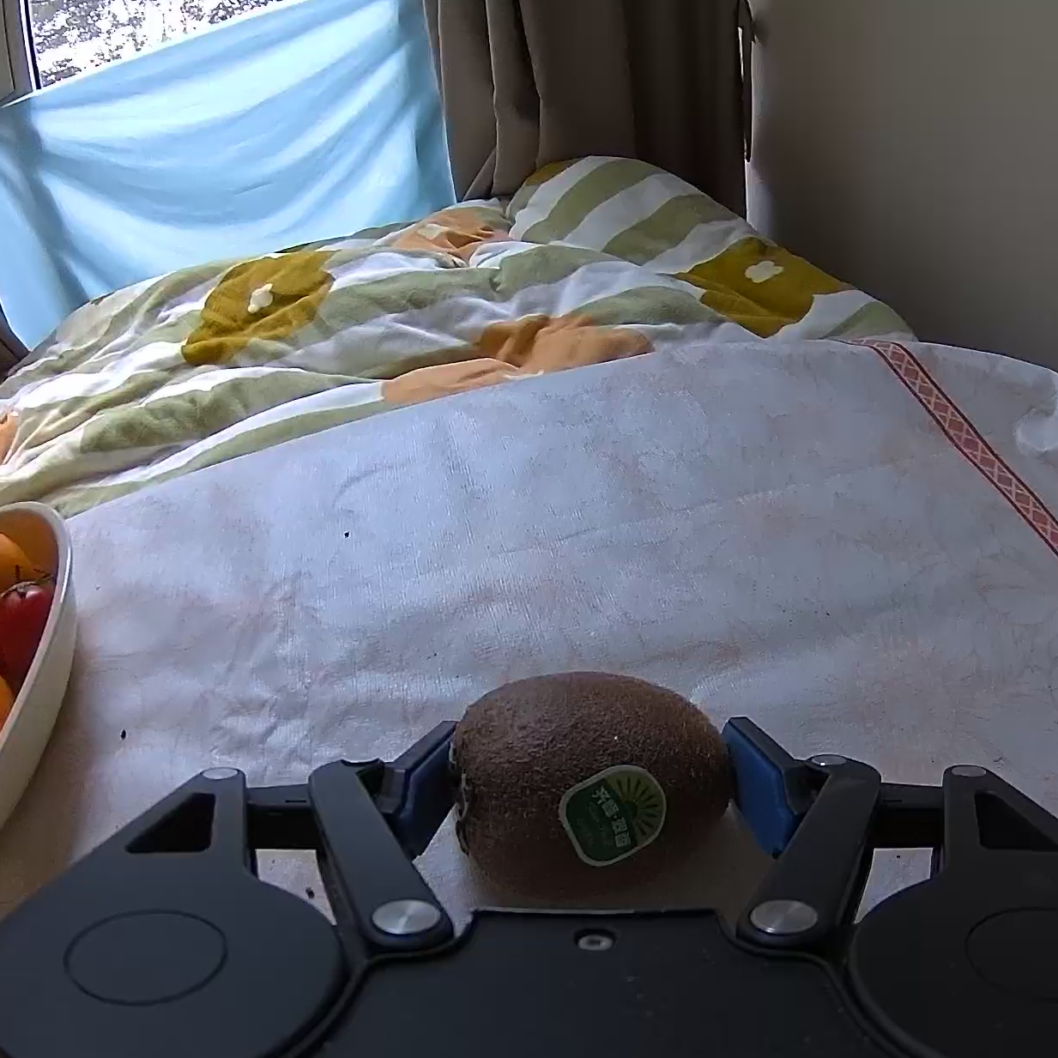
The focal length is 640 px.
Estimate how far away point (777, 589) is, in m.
0.203
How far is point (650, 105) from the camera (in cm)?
101.7
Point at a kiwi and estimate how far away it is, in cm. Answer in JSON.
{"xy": [588, 777], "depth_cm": 11.2}
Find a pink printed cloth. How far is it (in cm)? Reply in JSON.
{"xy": [916, 560], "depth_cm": 20.9}
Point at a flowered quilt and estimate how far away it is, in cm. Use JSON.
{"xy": [607, 258], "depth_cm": 73.5}
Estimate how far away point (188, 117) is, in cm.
87.1
